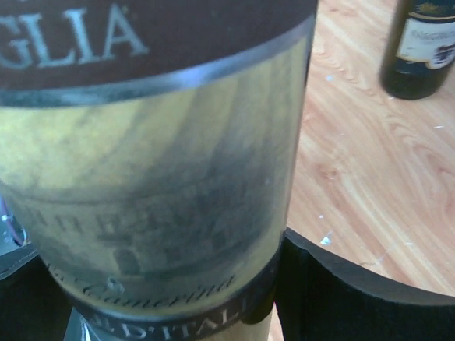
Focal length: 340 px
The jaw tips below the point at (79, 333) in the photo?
no

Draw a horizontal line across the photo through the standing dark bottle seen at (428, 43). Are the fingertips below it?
yes

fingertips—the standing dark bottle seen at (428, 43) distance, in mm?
350

